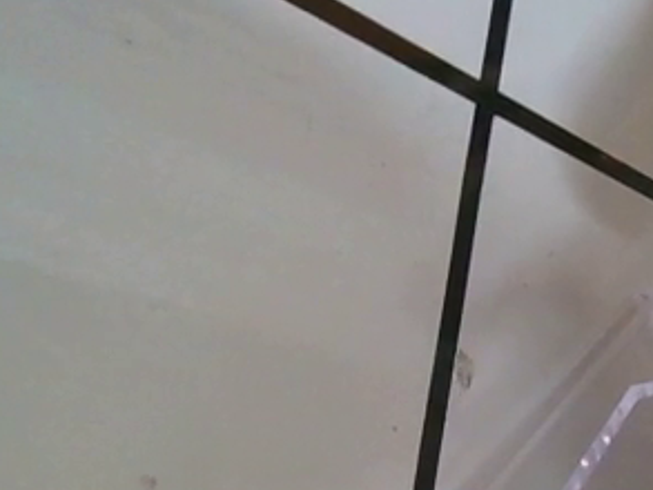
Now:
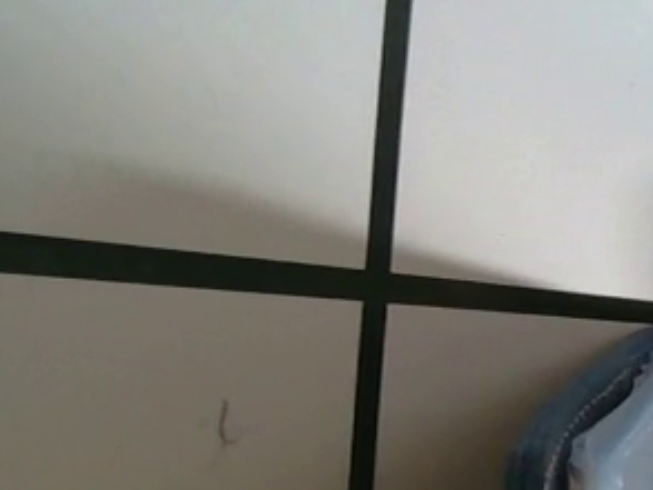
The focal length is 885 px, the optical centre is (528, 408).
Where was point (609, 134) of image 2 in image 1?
out of view
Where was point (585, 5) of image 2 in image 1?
out of view
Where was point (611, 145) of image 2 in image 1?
out of view
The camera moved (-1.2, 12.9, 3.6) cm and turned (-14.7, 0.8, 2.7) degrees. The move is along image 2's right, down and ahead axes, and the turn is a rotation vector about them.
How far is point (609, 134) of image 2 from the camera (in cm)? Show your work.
Same point in image 1: out of view, so can't triangulate
Estimated depth ~ 13.8 cm
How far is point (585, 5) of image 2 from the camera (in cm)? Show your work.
Same point in image 1: out of view, so can't triangulate
Estimated depth ~ 13.0 cm
